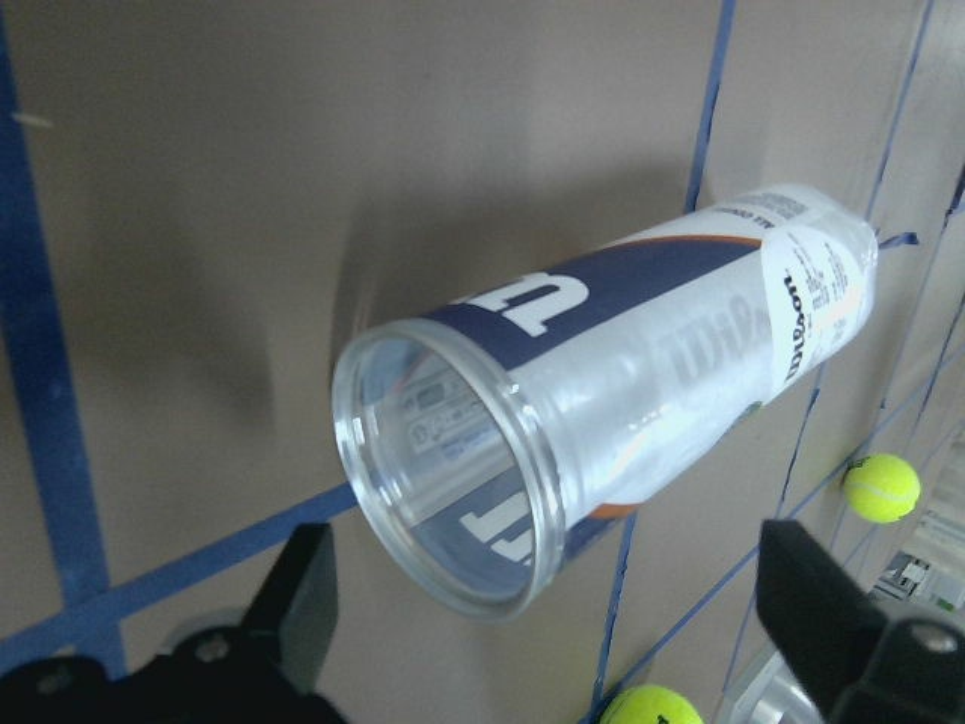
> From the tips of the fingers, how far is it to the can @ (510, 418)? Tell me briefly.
Approximately 2.9 cm.
